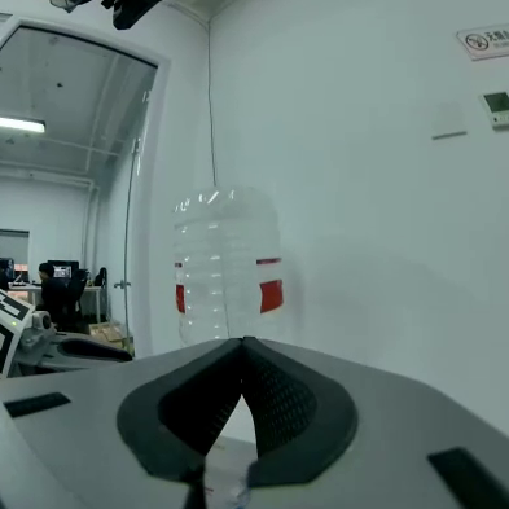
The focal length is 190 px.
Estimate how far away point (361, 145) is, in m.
0.419
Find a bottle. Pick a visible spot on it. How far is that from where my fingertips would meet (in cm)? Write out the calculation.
Where the fingertips would meet: pixel (229, 334), depth ≈ 10.7 cm
Bottle: pixel (226, 260), depth ≈ 34.1 cm
Forward = object depth − fingertip depth = 34.1 − 10.7 = 23.4 cm
Right of the fingertips ≈ -2.0 cm
Down from the fingertips ≈ -2.1 cm
Total distance = √(forward² + right² + down²) = √(23.4² + (-2.0)² + (-2.1)²) = 23.6 cm
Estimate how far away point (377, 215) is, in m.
0.397
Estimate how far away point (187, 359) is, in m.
0.082
